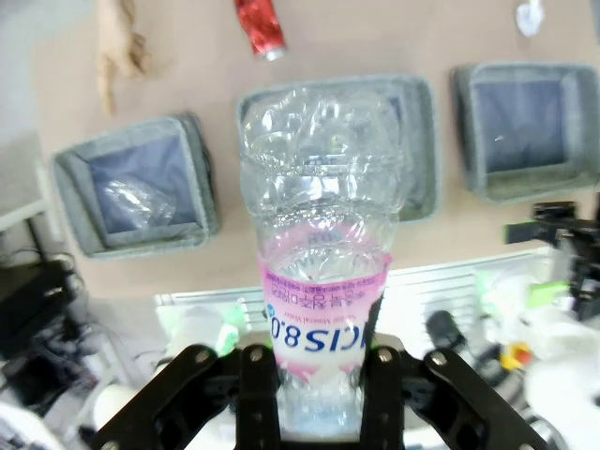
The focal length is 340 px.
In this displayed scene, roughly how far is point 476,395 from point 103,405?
0.692m

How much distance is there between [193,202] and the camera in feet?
1.924

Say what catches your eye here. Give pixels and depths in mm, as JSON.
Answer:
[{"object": "bottle", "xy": [323, 207], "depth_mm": 86}, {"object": "white paper wad", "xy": [530, 17], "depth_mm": 413}]

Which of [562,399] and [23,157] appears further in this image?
[23,157]

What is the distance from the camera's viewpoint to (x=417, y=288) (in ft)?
2.586

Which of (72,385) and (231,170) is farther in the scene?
(72,385)

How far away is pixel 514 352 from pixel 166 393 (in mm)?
962

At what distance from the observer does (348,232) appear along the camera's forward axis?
3.39 inches

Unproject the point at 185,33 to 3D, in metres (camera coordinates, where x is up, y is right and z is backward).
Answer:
(0.336, -0.202, -0.492)

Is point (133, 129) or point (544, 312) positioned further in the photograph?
point (544, 312)

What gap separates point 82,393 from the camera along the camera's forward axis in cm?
204.3

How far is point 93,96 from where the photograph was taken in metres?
0.532

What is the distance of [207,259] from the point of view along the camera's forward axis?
632 mm

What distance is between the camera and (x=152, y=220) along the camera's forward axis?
0.603m

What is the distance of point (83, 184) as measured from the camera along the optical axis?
1.877 feet

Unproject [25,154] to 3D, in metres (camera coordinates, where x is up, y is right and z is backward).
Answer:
(0.429, -1.578, -1.440)

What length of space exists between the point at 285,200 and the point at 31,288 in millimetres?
1825

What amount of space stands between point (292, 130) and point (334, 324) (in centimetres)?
5.3
